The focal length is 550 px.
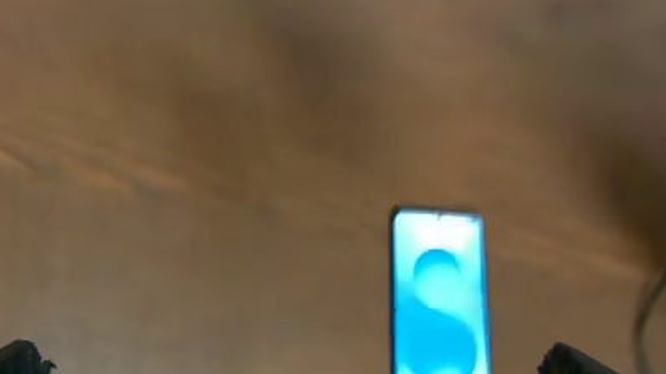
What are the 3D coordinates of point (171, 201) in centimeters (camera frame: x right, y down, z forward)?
(-11.5, 1.0, 38.3)

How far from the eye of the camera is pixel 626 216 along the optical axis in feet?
1.610

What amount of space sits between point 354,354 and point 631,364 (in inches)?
9.19

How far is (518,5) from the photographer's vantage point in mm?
518

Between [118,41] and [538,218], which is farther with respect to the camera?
[538,218]

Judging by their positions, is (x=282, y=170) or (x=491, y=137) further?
(x=491, y=137)

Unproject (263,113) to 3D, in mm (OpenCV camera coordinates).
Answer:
(-54, -57, 419)

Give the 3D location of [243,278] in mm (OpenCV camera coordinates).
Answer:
(-64, 65, 384)

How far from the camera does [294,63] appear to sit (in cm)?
43.8

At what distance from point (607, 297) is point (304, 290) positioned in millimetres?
257

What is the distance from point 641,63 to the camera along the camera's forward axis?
542 mm

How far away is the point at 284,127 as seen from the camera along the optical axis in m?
0.421

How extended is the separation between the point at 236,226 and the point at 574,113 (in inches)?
12.61

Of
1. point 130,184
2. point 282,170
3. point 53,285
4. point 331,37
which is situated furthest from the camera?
point 331,37

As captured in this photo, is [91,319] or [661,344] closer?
[91,319]

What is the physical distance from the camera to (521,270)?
449 millimetres

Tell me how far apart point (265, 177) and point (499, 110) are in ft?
0.709

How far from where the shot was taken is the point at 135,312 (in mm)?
358

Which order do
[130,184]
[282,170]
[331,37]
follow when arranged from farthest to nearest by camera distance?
1. [331,37]
2. [282,170]
3. [130,184]

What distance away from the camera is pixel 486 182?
1.508 ft

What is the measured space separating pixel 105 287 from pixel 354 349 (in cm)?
17.8

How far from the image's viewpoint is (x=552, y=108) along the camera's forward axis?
0.498 m

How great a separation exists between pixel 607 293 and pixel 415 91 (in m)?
0.230
